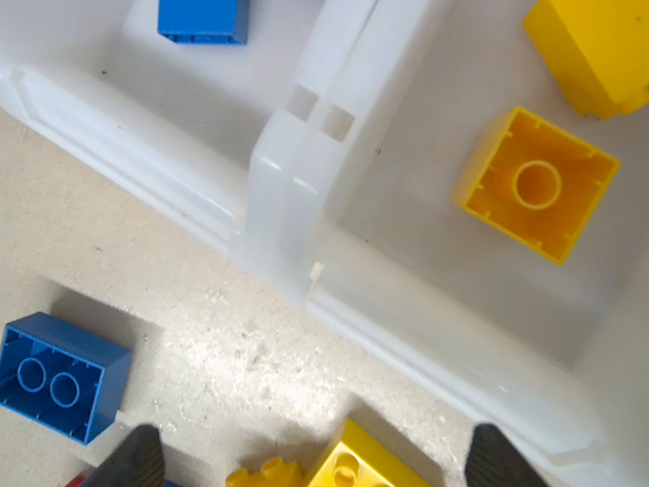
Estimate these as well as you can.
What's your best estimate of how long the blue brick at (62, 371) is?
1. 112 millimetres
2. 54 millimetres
2. 54 millimetres
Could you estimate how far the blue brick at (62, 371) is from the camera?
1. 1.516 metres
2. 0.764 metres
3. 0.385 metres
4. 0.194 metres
4. 0.194 metres
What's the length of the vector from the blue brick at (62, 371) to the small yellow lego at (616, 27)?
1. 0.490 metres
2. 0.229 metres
2. 0.229 metres
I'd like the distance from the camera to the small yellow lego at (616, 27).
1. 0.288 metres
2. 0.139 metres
2. 0.139 metres
